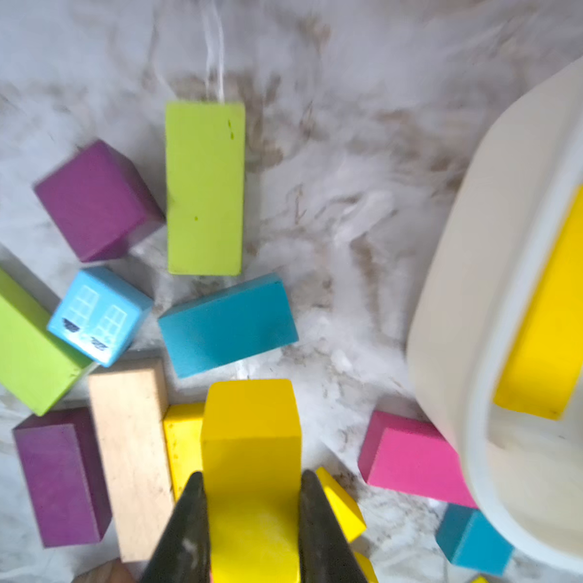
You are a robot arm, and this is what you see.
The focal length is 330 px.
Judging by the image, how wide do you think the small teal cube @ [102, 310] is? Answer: 1.2 inches.
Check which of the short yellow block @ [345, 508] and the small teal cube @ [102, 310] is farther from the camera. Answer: The short yellow block.
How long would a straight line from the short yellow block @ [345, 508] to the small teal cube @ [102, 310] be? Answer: 5.3 inches.
